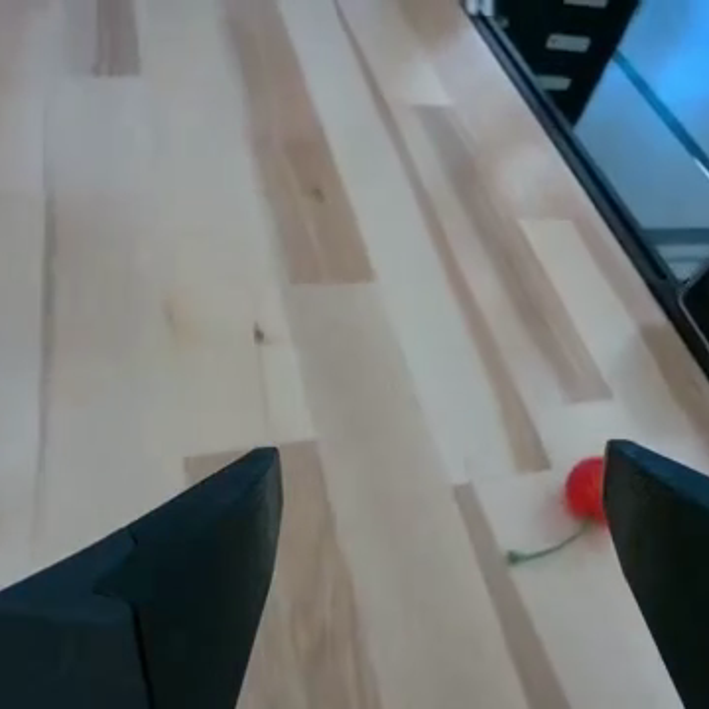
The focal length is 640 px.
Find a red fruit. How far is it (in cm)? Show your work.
Location: (581, 491)
Endpoints: (583, 459), (583, 518)
Apparent span = 518 − 459 = 59 px
Physical span ≈ 2.1 cm
Depth = focal length × physical span ÷ apparent span = 640 × 2.1 ÷ 59 = 22.8 cm
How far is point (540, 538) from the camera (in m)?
0.23
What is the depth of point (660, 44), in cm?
216.7
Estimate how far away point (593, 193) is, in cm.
36.4
